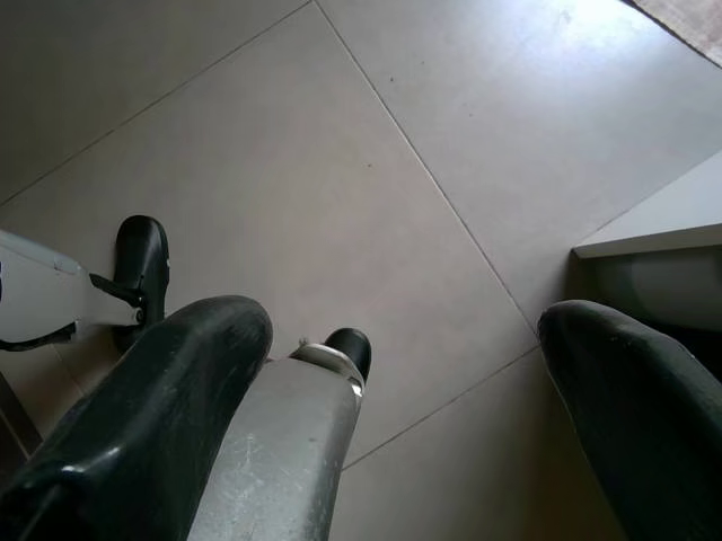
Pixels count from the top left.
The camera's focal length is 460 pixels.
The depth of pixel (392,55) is 63.6 cm.
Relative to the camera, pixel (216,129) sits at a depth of 64.1 cm.
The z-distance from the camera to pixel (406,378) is 62.5 cm.
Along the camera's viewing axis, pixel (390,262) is 63.0 cm out.
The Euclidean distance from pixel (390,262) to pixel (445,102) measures 23.6 cm.
